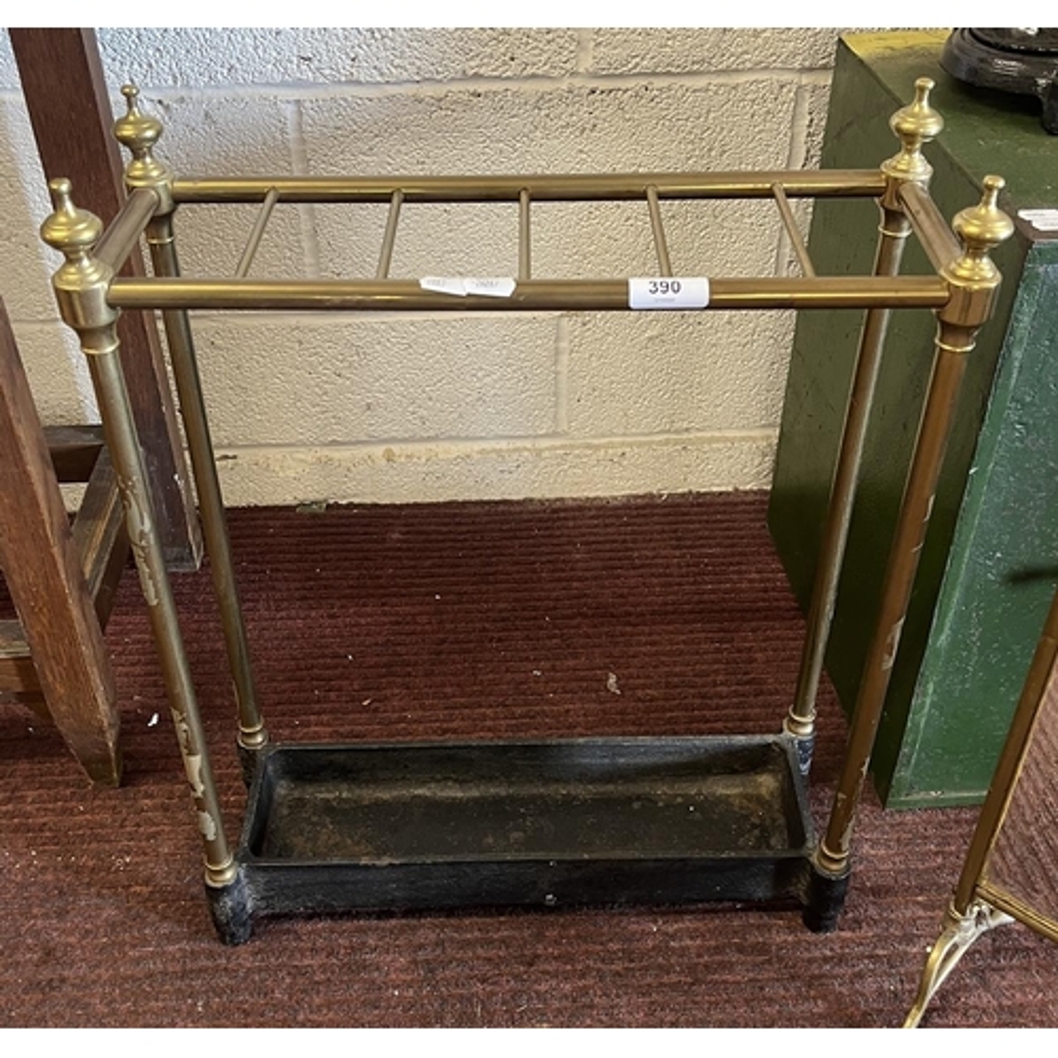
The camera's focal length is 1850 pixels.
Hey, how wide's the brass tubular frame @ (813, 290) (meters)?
Looks like 0.486 meters.

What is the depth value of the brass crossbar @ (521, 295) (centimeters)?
Depth: 97.6 centimeters.

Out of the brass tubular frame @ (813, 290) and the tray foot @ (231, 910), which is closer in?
Going with the brass tubular frame.

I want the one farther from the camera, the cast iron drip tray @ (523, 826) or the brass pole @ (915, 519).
The cast iron drip tray.

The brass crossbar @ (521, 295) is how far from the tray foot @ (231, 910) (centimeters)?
Around 48.3 centimeters, point to point.

